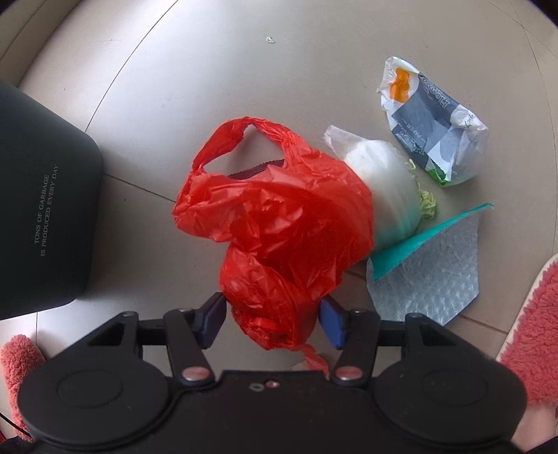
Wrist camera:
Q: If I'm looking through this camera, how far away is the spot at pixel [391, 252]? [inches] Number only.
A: 6.9
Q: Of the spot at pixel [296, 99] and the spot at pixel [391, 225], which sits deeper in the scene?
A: spot at pixel [296, 99]
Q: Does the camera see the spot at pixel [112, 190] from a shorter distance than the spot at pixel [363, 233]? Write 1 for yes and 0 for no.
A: 0
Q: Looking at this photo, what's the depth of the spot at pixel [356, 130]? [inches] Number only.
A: 8.6
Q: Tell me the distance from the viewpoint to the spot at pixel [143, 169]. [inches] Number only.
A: 9.3
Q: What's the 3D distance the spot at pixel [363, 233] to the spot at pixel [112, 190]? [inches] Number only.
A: 9.9
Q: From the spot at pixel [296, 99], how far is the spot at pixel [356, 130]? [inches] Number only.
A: 2.6
